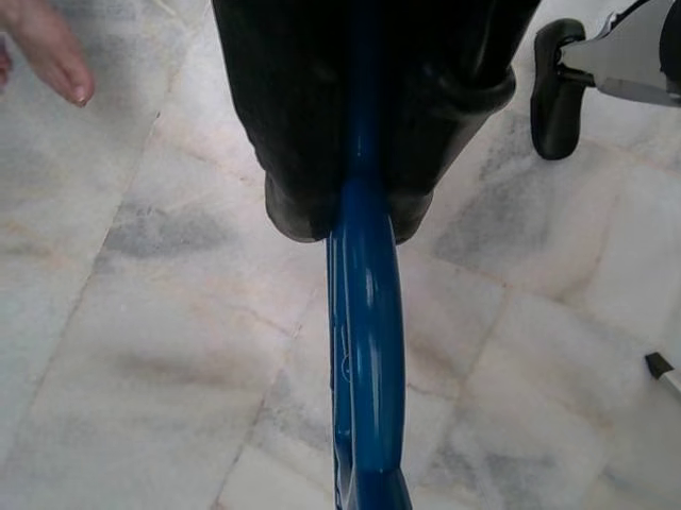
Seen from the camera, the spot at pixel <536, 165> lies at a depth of 62.1 centimeters.
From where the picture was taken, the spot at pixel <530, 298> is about 63.8 centimeters away.
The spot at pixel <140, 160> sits 58.7 centimeters from the camera.
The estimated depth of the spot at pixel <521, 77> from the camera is 60.5 centimeters.
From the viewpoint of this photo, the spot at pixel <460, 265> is 62.7 centimeters away.
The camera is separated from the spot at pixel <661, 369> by 65.1 centimeters.
